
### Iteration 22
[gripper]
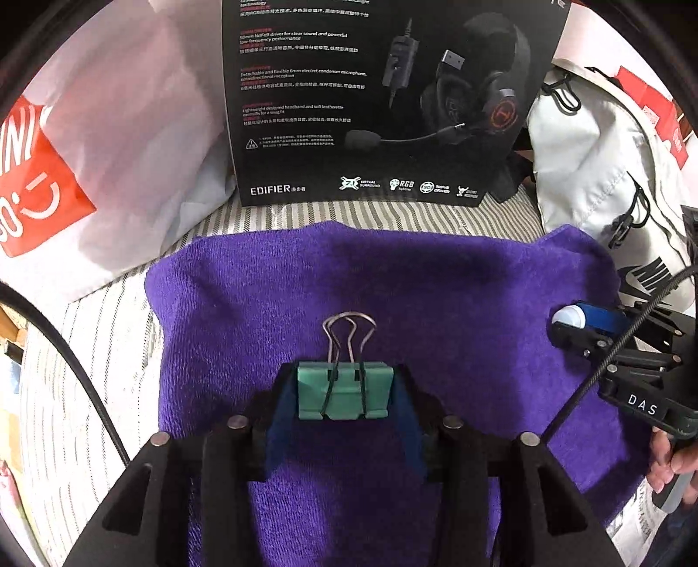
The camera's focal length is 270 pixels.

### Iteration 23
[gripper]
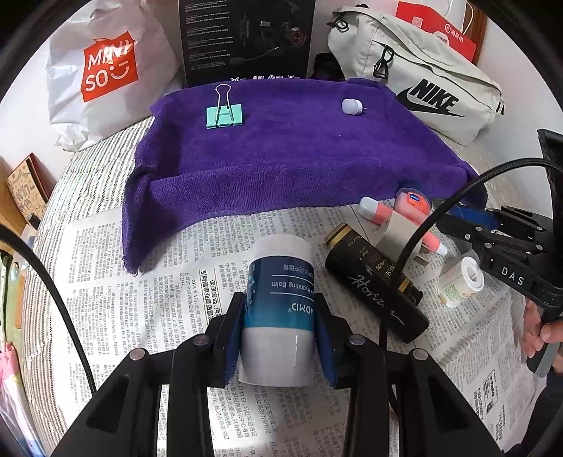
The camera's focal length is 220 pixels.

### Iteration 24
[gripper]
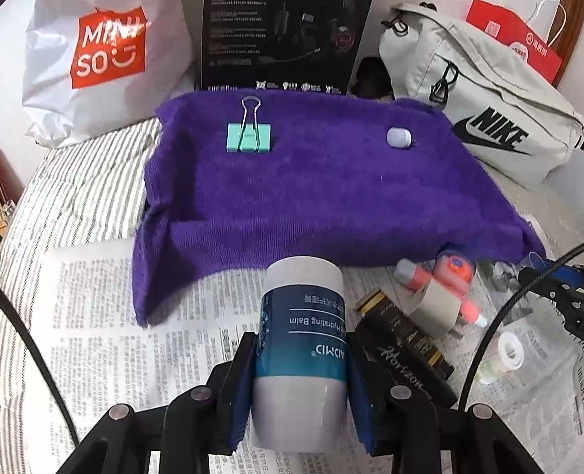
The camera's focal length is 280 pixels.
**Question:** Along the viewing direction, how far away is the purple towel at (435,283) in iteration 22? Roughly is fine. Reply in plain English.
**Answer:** The estimated depth of the purple towel at (435,283) in iteration 22 from the camera is 6 inches.

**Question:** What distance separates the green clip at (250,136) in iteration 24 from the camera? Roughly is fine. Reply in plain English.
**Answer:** The distance between the lens and the green clip at (250,136) in iteration 24 is 10 inches.

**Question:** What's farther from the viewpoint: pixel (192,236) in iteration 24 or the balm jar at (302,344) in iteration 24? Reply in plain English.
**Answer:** Comparing how far pixel (192,236) in iteration 24 and the balm jar at (302,344) in iteration 24 are from the camera, the farther is pixel (192,236) in iteration 24.

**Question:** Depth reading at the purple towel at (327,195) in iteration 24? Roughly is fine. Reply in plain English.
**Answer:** Relative to the camera, the purple towel at (327,195) in iteration 24 sits at a depth of 9 inches.

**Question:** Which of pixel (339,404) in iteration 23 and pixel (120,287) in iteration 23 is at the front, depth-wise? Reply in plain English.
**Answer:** Looking at pixel (339,404) in iteration 23 and pixel (120,287) in iteration 23, the camera sits closer to pixel (339,404) in iteration 23.

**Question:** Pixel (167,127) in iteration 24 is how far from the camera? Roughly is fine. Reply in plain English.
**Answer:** By my estimate, pixel (167,127) in iteration 24 is 9 inches from the camera.

